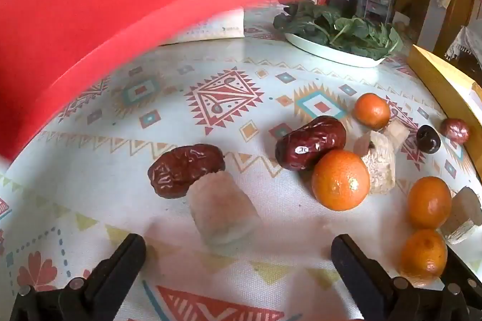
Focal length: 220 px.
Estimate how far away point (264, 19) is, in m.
0.360
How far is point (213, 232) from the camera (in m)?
0.093
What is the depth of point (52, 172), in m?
0.139
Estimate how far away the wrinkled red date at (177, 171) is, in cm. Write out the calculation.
Real size ≈ 4.1 cm
Endpoints: (153, 187), (216, 147)
Size in pixels = √((216 − 153)² + (187 − 147)²) = 75 px
Depth = focal length × real size ÷ size in pixels = 220 × 4.1 ÷ 75 = 12.0 cm
